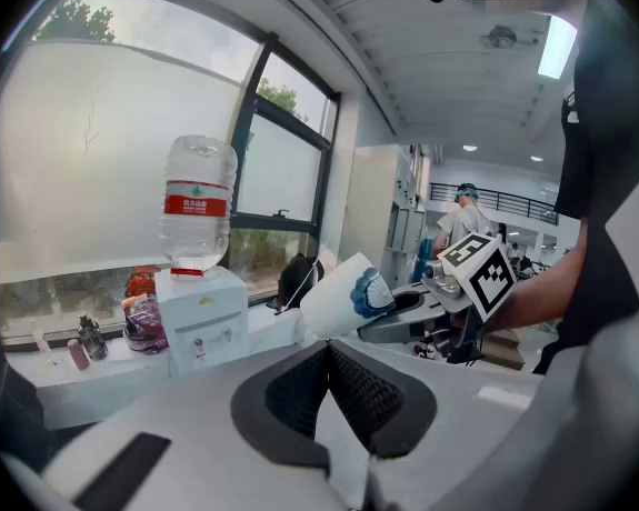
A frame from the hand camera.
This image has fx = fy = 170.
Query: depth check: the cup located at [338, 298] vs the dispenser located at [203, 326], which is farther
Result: dispenser
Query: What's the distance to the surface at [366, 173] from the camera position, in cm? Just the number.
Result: 134.4
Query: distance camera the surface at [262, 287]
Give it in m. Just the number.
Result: 1.493
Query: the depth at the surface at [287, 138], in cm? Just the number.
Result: 119.5
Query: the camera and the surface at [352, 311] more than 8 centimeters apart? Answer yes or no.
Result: Yes
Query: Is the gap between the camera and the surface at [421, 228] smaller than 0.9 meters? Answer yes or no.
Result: No
